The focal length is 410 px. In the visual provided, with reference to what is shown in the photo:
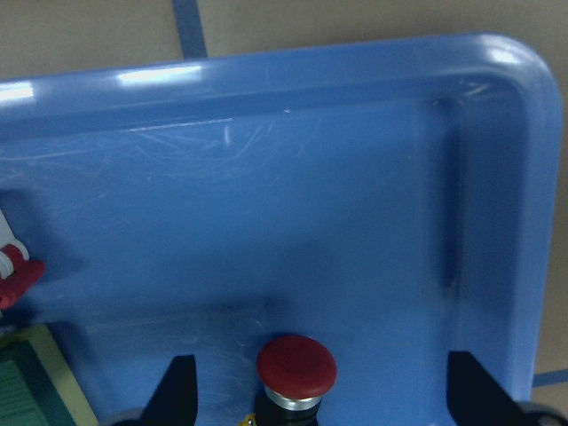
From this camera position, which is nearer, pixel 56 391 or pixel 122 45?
pixel 122 45

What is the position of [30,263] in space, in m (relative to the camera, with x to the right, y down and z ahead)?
(-0.115, 0.023, 0.184)

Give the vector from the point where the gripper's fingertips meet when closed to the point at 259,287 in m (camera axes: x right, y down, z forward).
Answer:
(-0.026, -0.021, 0.044)

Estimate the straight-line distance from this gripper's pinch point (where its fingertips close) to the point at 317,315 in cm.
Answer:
5.2

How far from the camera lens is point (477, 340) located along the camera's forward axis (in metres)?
0.207

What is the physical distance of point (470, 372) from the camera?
12.8cm

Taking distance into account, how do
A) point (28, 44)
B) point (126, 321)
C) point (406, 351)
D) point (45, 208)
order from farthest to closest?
point (406, 351) > point (126, 321) > point (45, 208) > point (28, 44)

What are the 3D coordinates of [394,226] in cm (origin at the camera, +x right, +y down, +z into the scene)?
(5.2, 0.7, 20.0)

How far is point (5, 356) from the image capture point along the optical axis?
6.98 inches

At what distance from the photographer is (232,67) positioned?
14.2 cm

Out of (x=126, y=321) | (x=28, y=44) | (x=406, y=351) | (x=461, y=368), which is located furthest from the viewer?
(x=406, y=351)

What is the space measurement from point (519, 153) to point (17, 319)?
236mm

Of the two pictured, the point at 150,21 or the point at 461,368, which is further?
the point at 150,21

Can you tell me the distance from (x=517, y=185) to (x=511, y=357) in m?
0.081

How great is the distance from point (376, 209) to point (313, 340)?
0.076m

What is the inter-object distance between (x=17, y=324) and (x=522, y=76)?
0.245m

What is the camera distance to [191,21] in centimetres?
16.4

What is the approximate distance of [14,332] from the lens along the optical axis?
19.2 centimetres

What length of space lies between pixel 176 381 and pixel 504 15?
19.0 centimetres

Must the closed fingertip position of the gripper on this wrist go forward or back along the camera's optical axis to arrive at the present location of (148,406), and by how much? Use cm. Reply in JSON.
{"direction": "back", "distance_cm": 4.8}

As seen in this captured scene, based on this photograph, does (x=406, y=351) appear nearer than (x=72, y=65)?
No

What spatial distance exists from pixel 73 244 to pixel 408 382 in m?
0.191

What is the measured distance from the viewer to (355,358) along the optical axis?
0.224 meters

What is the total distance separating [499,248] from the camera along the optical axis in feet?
0.587

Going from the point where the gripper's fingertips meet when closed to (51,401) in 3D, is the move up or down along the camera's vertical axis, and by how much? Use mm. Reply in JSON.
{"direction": "down", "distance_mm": 30}

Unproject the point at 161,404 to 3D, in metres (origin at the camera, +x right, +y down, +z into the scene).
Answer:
(-0.035, 0.053, 0.113)

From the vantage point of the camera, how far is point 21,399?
181 millimetres
